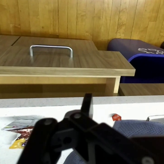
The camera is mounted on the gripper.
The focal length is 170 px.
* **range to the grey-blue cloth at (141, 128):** 0.425m.
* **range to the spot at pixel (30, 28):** 1.099m.
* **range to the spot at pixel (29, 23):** 1.085m.
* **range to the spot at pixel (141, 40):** 1.108m.
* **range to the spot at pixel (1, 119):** 0.394m.
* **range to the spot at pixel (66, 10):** 1.057m.
